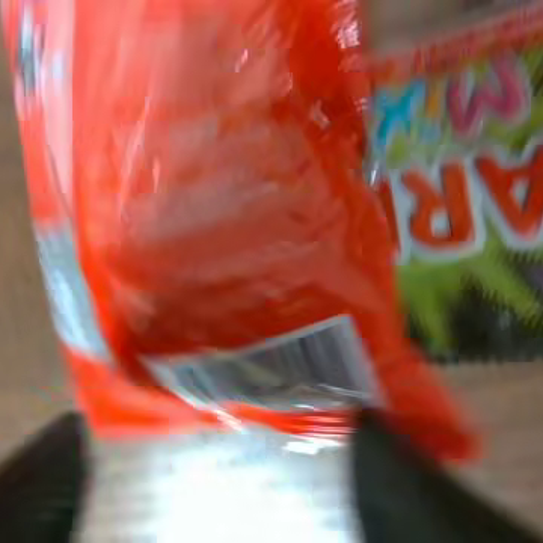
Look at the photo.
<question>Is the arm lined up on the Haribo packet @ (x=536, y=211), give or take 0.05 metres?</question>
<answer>No</answer>
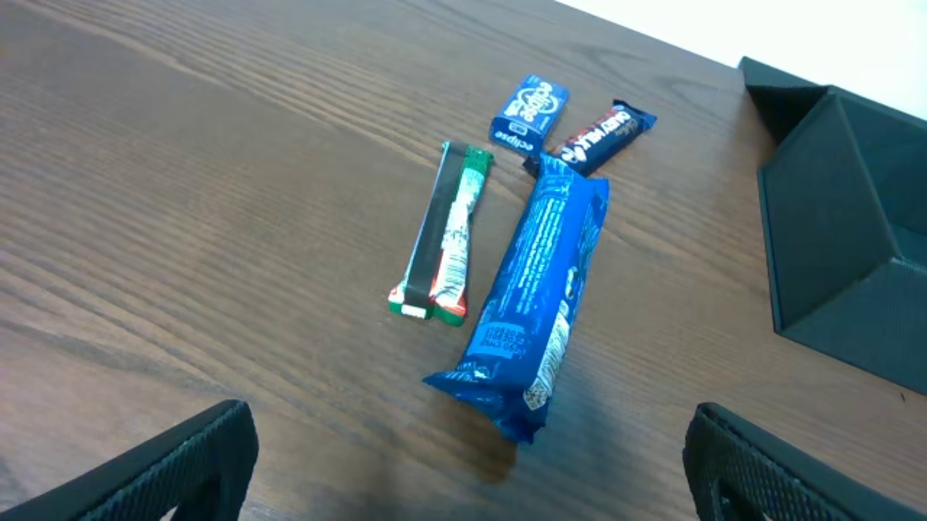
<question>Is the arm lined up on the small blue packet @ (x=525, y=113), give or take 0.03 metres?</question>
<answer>No</answer>
